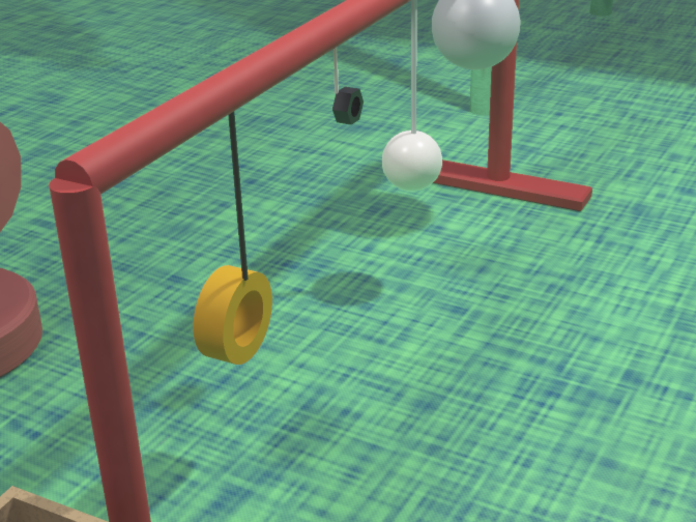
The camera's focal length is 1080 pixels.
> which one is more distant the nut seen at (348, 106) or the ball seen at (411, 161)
ball
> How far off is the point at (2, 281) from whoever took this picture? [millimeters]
764
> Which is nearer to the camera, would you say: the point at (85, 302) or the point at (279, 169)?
point at (85, 302)
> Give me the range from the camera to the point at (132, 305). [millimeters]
798
